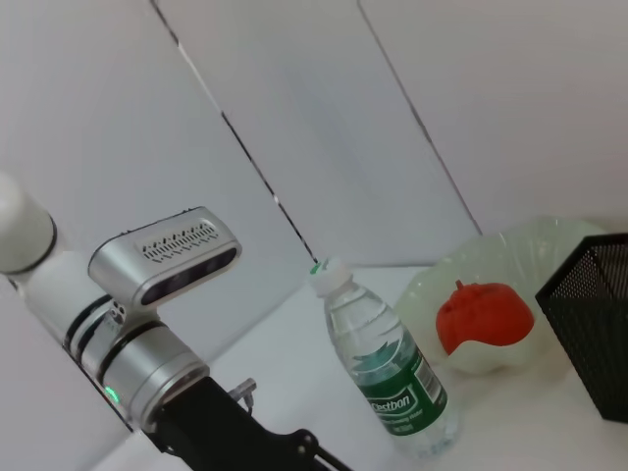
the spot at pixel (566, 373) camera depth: 48 cm
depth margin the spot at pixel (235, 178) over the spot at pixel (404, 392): 53 cm
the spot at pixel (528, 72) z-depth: 53 cm
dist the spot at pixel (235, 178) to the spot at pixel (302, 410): 45 cm
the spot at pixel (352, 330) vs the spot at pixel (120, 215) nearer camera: The spot at pixel (352, 330)
